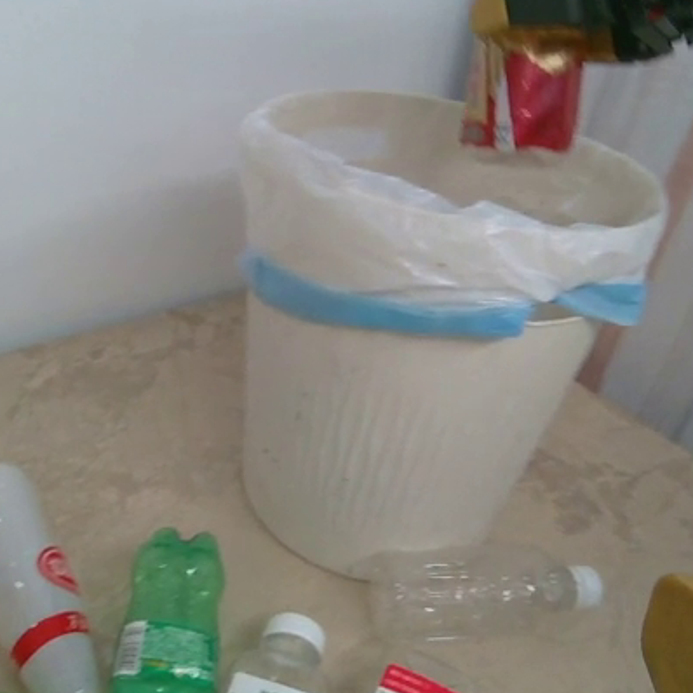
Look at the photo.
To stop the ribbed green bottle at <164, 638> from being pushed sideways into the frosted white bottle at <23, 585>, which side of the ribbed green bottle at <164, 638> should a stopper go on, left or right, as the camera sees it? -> Left.
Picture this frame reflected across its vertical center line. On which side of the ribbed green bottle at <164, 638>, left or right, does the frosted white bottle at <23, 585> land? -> Right.
